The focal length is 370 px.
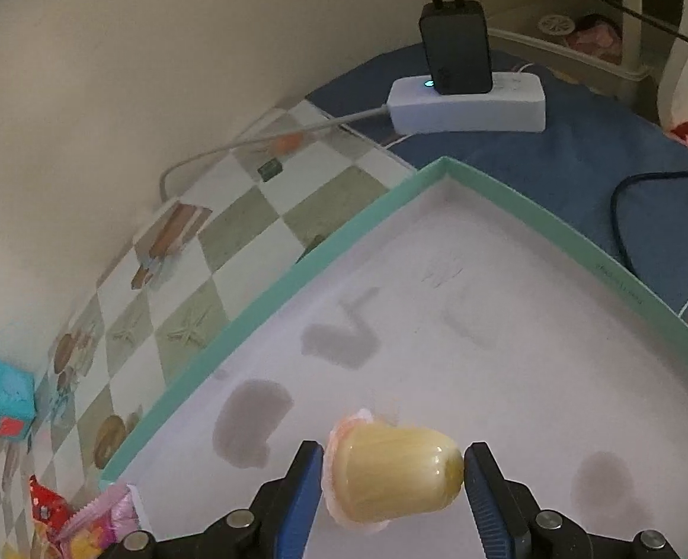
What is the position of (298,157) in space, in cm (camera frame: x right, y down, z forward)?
(-4.1, -10.6, 30.1)

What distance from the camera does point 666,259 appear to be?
0.465 ft

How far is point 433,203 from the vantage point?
0.676 feet

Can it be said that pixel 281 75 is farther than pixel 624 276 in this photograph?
Yes

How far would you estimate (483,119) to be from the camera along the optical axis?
0.235 metres

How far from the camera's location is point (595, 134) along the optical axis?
0.674 ft

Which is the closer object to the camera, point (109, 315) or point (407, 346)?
point (407, 346)

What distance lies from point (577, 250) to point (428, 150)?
0.456 feet

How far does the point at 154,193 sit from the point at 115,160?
62 mm

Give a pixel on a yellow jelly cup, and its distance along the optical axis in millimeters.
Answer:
(396, 482), 96 millimeters

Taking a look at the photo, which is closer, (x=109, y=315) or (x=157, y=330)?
(x=157, y=330)

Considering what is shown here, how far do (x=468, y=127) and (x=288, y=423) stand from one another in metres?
0.233

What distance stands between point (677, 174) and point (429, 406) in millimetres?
231

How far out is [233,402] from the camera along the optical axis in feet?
0.631

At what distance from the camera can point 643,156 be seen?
18.1 cm

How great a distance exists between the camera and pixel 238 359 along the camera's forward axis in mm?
194

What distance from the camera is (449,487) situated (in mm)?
97

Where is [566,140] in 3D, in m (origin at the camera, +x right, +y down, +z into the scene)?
(0.150, -0.107, 0.211)
